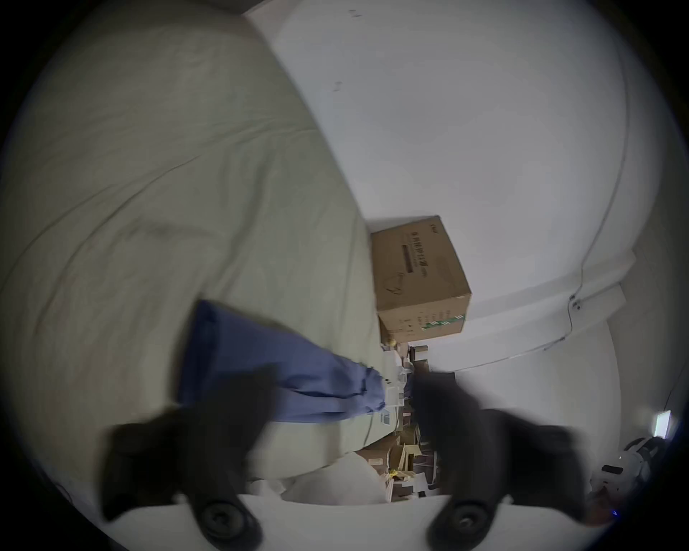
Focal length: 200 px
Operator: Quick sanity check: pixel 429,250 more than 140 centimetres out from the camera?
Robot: nope
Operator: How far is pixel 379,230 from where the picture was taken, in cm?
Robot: 136.7 centimetres
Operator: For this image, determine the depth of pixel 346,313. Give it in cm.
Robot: 58.7 centimetres
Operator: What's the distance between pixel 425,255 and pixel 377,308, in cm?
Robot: 41.6 centimetres
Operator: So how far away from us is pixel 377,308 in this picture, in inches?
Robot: 40.3 inches
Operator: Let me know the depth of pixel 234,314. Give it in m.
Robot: 0.225 metres
